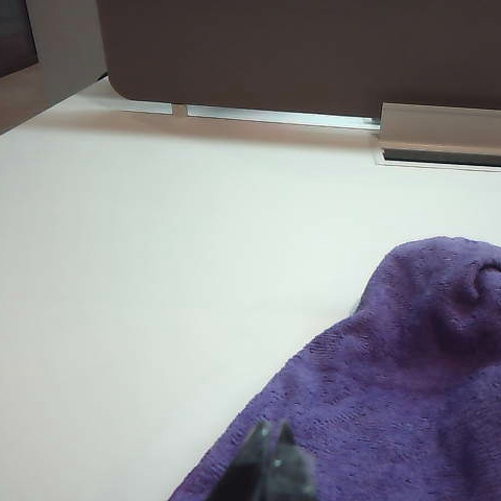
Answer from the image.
the purple rag L-R distance from jaws (centimeters): right: 7
forward gap from the jaw tips along the approach axis to the purple rag (centimeters): 14
